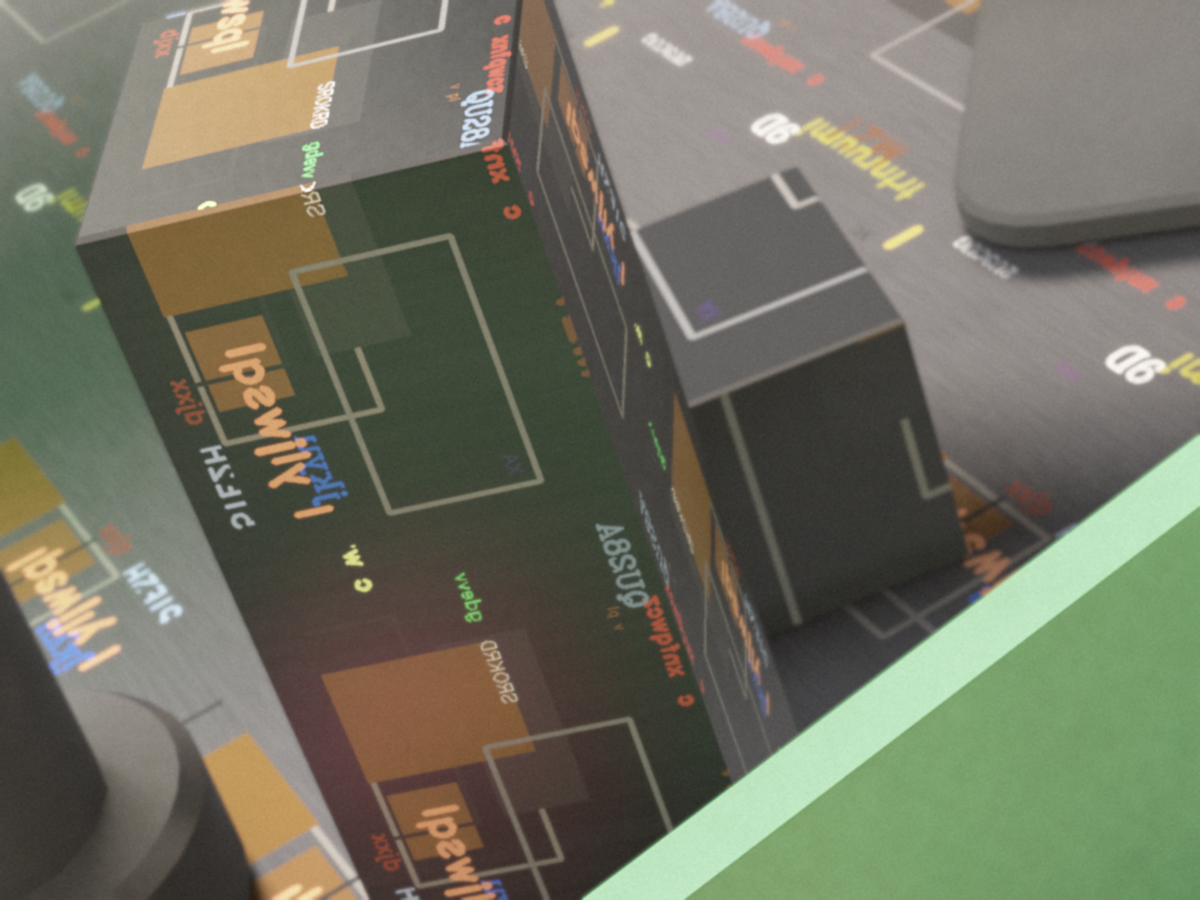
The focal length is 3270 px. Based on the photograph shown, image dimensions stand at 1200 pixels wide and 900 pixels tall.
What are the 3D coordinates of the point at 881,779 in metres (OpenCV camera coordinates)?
(0.041, 0.048, 0.475)

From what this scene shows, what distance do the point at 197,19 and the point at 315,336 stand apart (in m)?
0.070

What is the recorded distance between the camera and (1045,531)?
696 millimetres

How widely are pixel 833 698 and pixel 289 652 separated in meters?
0.172

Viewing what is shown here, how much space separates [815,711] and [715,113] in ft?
0.828

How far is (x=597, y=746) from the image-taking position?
542 mm

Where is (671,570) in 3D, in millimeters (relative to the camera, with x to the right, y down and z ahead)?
(12, 20, 531)

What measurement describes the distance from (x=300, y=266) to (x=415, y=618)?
69 millimetres

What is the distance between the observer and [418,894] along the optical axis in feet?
1.847

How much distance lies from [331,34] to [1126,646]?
0.514 feet

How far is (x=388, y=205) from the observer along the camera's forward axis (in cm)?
48.1

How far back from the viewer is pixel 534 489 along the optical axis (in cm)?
51.1

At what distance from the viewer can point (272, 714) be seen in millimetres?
721

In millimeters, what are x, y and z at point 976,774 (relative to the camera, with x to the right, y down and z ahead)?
(56, 48, 486)

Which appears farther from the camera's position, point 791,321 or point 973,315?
point 973,315

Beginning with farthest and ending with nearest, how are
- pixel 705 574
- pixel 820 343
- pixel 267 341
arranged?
pixel 820 343 → pixel 705 574 → pixel 267 341

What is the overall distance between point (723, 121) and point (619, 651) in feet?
1.197

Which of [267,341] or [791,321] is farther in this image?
[791,321]

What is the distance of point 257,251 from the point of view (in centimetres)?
48.6

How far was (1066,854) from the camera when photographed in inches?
19.89

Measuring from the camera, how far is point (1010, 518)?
70.3 cm

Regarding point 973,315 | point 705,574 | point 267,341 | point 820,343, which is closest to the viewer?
point 267,341
